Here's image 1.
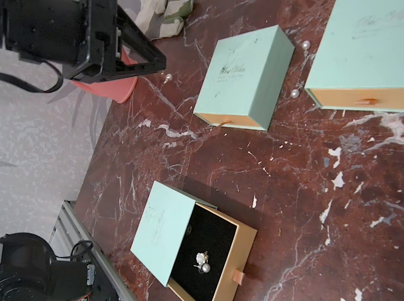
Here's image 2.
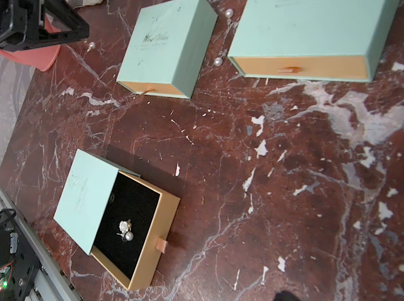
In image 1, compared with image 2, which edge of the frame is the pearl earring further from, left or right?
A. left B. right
A
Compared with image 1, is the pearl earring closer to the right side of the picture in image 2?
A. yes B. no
B
